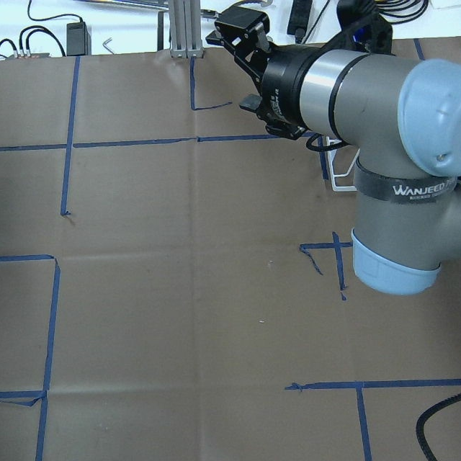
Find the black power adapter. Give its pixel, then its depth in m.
(78, 39), 1.197 m
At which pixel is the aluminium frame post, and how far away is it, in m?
(186, 43), 1.037 m
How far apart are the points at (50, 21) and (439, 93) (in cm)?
114.8
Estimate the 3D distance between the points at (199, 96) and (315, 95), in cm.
62.8
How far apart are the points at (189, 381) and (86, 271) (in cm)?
26.2
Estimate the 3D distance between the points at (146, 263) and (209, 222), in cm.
13.6
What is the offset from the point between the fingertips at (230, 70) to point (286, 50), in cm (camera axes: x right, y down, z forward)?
4.3, 2.7, -12.3
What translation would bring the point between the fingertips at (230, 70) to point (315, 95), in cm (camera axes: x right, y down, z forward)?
5.8, 8.5, -17.0
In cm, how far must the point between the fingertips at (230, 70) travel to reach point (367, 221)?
28.1
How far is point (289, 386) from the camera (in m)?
0.778
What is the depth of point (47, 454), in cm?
76.3
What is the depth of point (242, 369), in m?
0.796
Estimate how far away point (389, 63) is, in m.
0.391
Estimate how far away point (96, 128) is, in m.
1.004
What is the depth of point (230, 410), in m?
0.770
